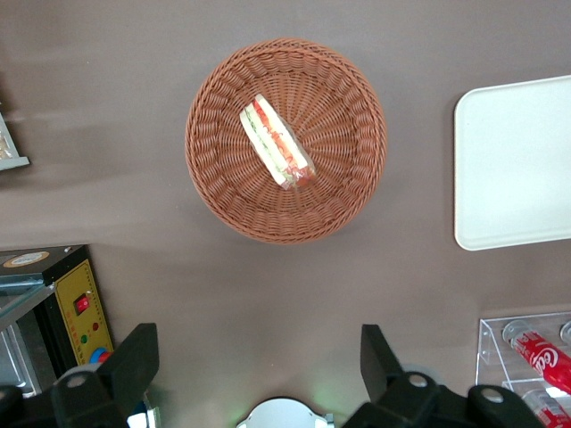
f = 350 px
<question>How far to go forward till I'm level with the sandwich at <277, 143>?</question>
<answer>Approximately 12.4 in.</answer>
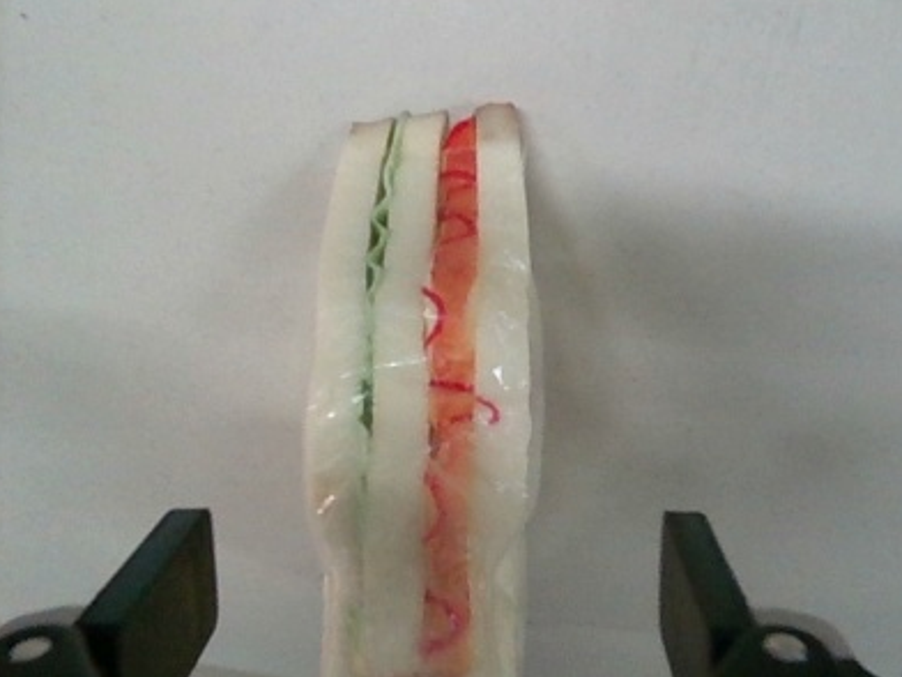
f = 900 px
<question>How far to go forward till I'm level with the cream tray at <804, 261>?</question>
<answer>Approximately 3.6 in.</answer>
